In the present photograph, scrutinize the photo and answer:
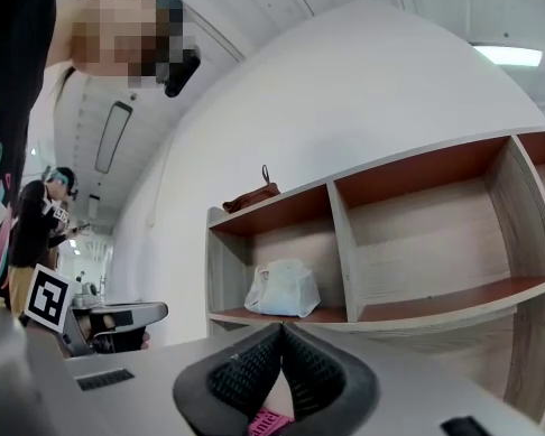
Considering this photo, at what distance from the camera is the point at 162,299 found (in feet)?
2.71

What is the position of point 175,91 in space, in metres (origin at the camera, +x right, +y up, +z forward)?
(-0.164, 0.218, 0.235)

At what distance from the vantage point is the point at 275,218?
0.38 m

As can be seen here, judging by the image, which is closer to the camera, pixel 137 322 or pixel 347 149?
pixel 137 322

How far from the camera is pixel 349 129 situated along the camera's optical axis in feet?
1.36

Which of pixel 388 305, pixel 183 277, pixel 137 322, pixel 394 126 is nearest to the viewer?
pixel 137 322

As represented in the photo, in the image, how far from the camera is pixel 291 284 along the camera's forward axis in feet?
0.87

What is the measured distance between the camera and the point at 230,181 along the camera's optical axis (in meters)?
0.67

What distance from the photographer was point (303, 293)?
0.876ft

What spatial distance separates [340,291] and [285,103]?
0.68 meters

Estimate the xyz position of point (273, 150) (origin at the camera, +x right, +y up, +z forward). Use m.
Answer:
(0.001, 0.230, 0.565)

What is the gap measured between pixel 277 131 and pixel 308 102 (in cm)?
15.3

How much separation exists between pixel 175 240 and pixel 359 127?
95.7cm

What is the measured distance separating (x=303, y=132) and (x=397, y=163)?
365 mm

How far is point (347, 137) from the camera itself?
41.1 cm

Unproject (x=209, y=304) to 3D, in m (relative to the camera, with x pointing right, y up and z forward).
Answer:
(-0.146, -0.194, 0.344)

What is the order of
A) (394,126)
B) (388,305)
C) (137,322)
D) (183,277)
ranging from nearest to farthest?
(137,322), (388,305), (394,126), (183,277)

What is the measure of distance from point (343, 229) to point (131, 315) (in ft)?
0.99

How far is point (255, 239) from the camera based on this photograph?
0.48m

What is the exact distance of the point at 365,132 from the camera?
38.4 centimetres

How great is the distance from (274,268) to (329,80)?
26.51 inches

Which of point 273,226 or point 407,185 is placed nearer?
point 407,185
